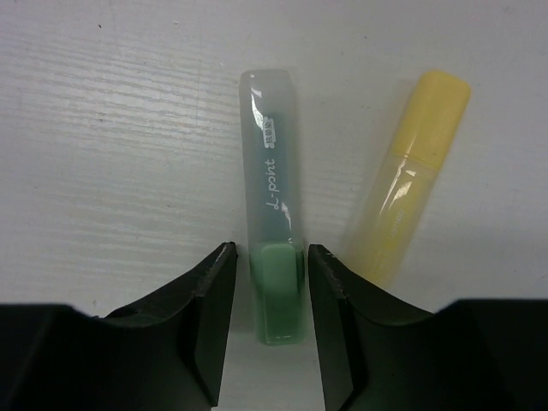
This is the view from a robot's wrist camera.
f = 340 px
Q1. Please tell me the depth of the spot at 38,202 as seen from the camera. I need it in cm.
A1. It's about 14.3 cm away.

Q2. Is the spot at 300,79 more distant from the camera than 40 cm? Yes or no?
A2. no

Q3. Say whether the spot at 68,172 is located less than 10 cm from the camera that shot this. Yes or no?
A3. no

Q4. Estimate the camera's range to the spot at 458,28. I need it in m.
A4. Depth: 0.156 m.

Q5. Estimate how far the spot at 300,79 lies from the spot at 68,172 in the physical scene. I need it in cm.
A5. Around 11.0 cm, point to point.

